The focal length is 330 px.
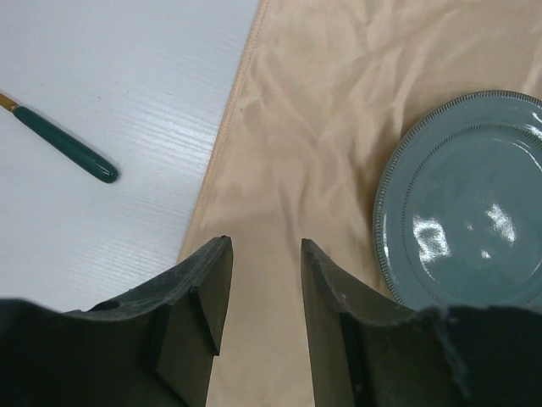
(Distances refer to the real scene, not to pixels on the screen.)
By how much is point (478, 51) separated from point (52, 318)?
35.9 cm

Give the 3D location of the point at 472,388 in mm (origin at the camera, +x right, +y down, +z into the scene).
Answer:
(17, 16, 29)

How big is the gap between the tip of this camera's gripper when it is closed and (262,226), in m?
0.122

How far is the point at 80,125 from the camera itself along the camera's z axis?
0.813 feet

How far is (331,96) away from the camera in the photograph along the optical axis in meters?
0.274

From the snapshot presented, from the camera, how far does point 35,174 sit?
0.245 m

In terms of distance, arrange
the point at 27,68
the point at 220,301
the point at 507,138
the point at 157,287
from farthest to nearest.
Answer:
the point at 507,138 > the point at 27,68 > the point at 220,301 > the point at 157,287

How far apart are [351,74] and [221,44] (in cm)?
10.8

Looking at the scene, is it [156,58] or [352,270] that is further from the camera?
[352,270]

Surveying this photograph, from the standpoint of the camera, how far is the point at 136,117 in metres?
0.253

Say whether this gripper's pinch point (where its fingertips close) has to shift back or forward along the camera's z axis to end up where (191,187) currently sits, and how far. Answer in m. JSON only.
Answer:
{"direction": "forward", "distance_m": 0.112}

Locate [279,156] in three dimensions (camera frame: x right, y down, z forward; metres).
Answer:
(0.004, -0.041, 0.270)

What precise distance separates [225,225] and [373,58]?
0.610ft

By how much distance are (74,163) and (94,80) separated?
64 millimetres

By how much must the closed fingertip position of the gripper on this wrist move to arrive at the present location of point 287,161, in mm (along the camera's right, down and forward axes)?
(15, -53, 122)

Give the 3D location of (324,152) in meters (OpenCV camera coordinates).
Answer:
(0.042, -0.045, 0.275)

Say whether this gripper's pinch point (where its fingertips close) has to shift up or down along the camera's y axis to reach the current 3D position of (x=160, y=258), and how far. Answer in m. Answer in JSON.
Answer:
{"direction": "down", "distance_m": 0.024}

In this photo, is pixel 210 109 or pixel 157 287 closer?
pixel 157 287

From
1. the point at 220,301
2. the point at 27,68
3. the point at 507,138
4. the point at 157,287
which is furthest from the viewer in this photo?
the point at 507,138

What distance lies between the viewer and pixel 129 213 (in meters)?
0.256

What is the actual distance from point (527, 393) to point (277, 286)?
0.831 ft

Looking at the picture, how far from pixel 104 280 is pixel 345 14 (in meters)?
0.289

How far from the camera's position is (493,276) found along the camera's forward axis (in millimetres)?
296

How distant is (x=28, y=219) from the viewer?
24.6 cm

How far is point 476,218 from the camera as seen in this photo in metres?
0.291

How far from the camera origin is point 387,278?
0.275 meters

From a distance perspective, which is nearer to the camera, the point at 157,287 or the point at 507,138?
the point at 157,287
